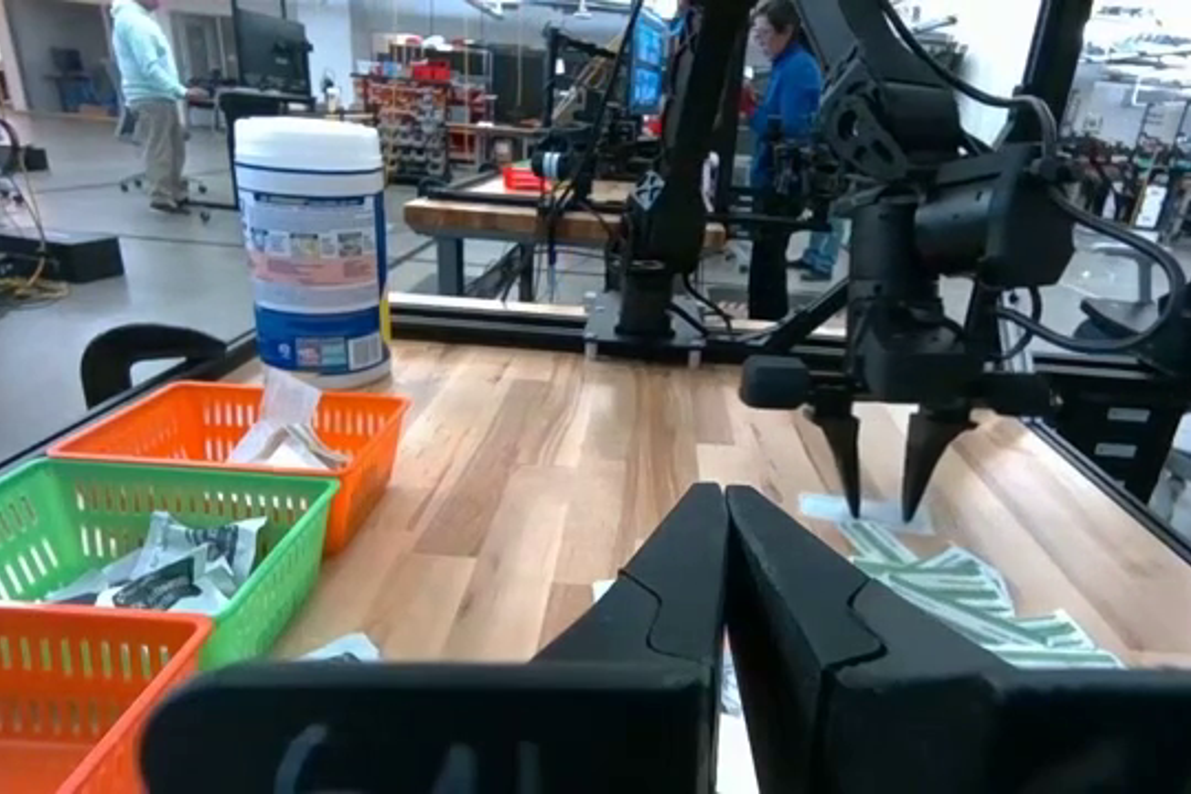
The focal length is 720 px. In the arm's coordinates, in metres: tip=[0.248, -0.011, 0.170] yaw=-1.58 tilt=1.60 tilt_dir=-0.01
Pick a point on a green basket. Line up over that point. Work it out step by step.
Green basket: at (51, 521)
Spot straight below the gripper: below the picture
Offset right in the picture ≈ -0.314 m
Offset up in the picture ≈ 0.225 m
Picture right, in the arm's axes = (cos(yaw), sin(yaw)) = (cos(-1.58), sin(-1.58)) = (-0.009, -1.000)
Picture up, in the arm's axes = (-sin(yaw), cos(yaw)) = (1.000, -0.009)
Move = offset right * picture right + offset up * picture up = -0.314 * (-0.009, -1.000) + 0.225 * (1.000, -0.009) = (0.228, 0.312) m
Goal = tip + move = (0.248, -0.011) + (0.228, 0.312) = (0.476, 0.301) m
Length of the move = sqrt(0.228^2 + 0.312^2) = 0.386 m
Lined up before the move (within 0.02 m)? 0.386 >= 0.02, so no
